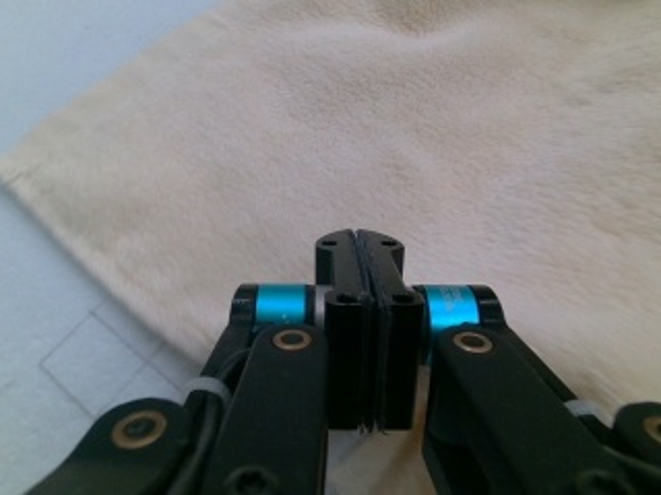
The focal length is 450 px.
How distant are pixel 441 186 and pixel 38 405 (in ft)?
0.465

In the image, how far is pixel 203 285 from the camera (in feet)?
0.453

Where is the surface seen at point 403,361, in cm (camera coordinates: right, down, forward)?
(1.3, 2.1, 8.1)

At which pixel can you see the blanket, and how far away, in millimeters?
(494,133), 172 millimeters

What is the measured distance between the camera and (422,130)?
170 mm

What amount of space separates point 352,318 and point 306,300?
0.037 feet

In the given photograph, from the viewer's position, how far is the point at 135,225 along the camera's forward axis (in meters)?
0.146

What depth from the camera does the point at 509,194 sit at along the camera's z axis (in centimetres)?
16.0

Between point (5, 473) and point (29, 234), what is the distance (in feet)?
0.233

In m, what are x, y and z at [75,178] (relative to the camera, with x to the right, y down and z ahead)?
(-0.089, -0.024, 0.152)

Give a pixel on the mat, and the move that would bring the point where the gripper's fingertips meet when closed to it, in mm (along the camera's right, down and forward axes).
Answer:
[189,151], offset (-56, -42, 46)

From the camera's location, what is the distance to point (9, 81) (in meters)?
0.169

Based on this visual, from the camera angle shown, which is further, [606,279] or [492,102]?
[492,102]

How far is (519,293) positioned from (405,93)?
0.088 metres

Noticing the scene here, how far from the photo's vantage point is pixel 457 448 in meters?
0.074

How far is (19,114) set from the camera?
0.162 metres

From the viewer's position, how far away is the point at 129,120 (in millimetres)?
164

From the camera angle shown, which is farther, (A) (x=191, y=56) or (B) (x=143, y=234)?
(A) (x=191, y=56)
